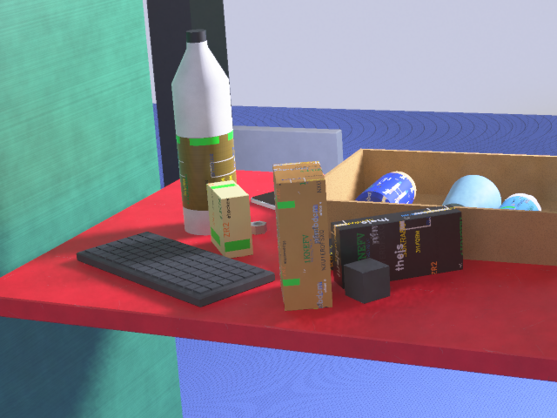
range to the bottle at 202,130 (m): 1.9
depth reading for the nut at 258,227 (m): 1.9
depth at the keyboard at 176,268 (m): 1.7
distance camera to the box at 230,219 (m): 1.8
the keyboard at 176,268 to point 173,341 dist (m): 0.8
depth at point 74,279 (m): 1.8
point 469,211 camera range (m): 1.7
